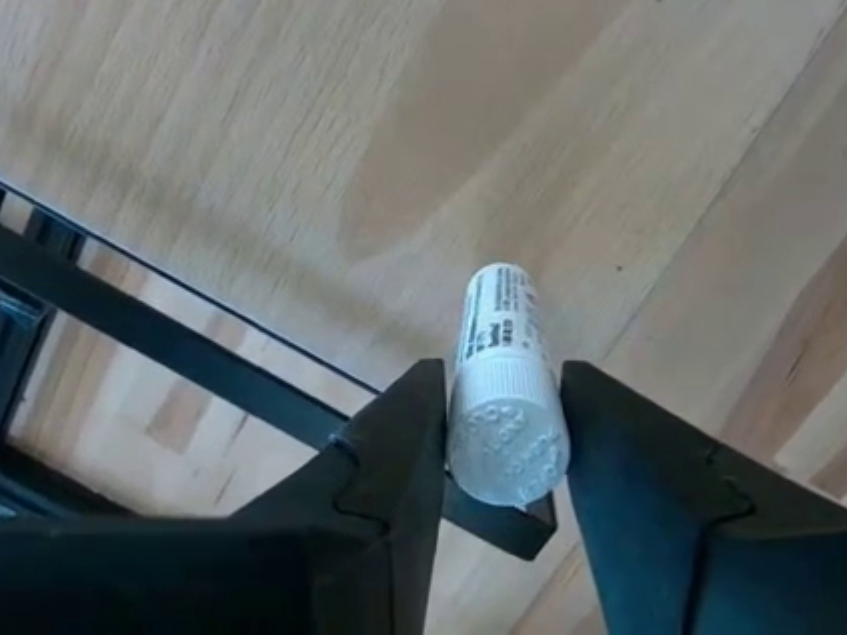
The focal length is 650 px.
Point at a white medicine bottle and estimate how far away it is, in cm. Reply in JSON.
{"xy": [501, 345], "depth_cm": 10.5}
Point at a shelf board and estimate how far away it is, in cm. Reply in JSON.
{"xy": [273, 95], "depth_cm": 15.7}
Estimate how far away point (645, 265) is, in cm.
16.1
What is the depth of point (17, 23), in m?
0.157
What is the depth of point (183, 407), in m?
0.355
